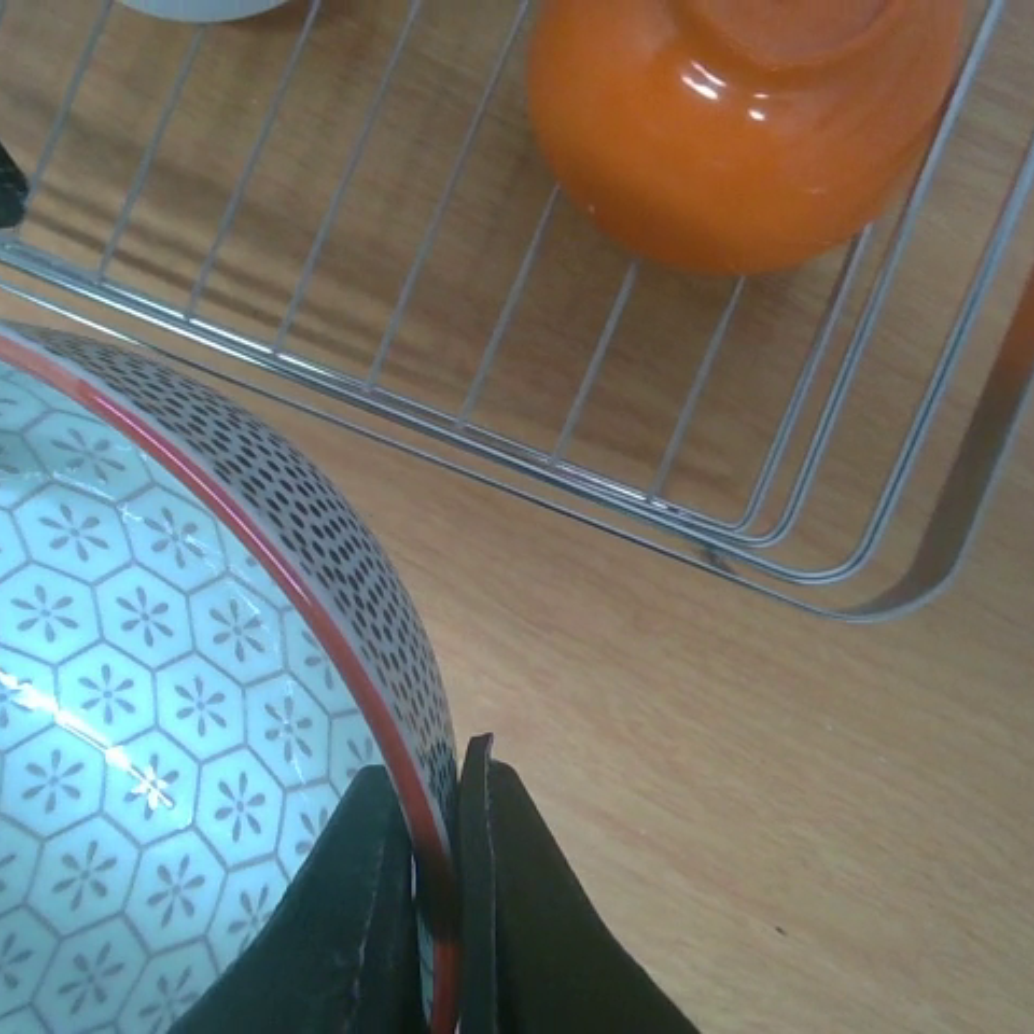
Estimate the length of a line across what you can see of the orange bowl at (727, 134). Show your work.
Actual span ≈ 10.1 cm
Edge pixels: (537, 136), (929, 136)
Span in pixels = 929 - 537 = 392 px
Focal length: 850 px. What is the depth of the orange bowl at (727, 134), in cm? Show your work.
Distance = focal length · actual span / span in pixels = 850 · 10.1 / 392 = 21.9 cm
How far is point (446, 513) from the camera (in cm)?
27.5
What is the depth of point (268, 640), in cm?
12.9
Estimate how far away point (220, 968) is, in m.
0.127
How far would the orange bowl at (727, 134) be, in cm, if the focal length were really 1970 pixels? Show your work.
Distance = focal length · actual span / span in pixels = 1970 · 10.1 / 392 = 50.8 cm
